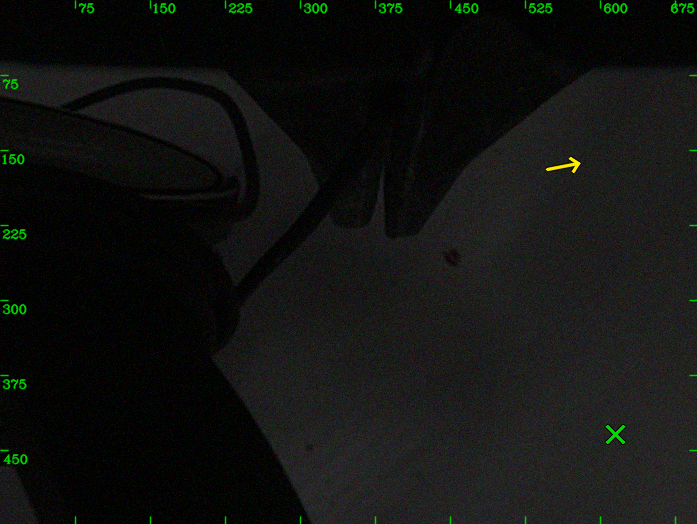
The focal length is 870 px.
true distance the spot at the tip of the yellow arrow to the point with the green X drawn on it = 0.059 meters.
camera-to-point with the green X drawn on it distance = 0.181 meters.
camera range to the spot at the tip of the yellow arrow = 0.193 meters.
